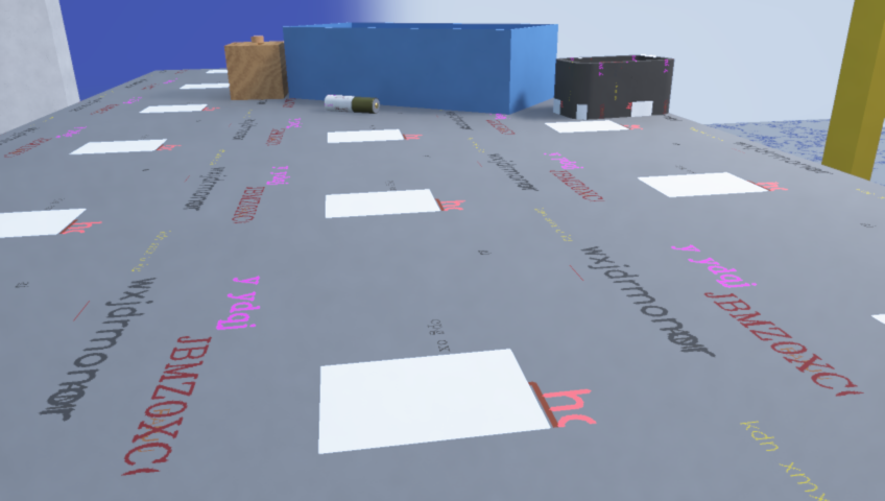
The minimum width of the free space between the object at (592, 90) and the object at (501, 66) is 36 mm.
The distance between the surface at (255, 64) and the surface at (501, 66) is 340 mm.
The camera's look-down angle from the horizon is 21 deg.
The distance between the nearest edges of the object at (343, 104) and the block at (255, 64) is 125 mm.
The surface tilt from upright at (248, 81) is 0 deg.
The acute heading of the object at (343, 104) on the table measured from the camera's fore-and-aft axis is 65 deg.
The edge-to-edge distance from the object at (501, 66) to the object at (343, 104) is 48 mm.
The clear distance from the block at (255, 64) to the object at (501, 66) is 6 mm.
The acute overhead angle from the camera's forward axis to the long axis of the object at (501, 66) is 61 deg.
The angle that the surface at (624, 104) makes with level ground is 90 deg.
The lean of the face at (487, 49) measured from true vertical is 0 deg.
